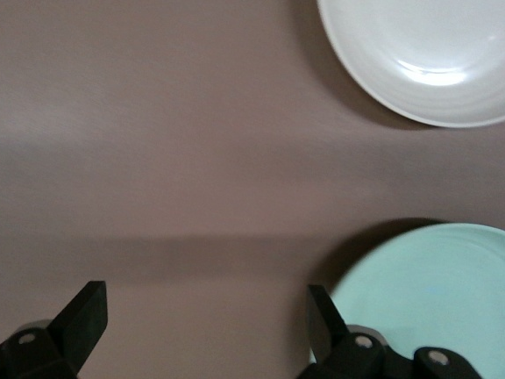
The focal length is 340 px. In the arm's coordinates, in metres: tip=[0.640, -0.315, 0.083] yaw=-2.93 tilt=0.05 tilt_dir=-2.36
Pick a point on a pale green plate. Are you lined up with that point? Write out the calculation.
Pale green plate: at (429, 289)
Going straight down, the gripper lands at: (209, 248)
Gap right in the picture: about 0.167 m
Gap up in the picture: about -0.035 m
Picture right, in the arm's axes = (cos(yaw), sin(yaw)) = (cos(-2.93), sin(-2.93)) = (-0.978, -0.210)
Picture up, in the arm's axes = (-sin(yaw), cos(yaw)) = (0.210, -0.978)
Move = gap right * picture right + gap up * picture up = 0.167 * (-0.978, -0.210) + (-0.035) * (0.210, -0.978) = (-0.171, -0.001) m
Goal = tip + move = (0.640, -0.315) + (-0.171, -0.001) = (0.469, -0.316) m
Distance to move = sqrt((-0.171)^2 + (-0.001)^2) = 0.171 m
Lined up (within 0.02 m)? 0.171 >= 0.02, so no
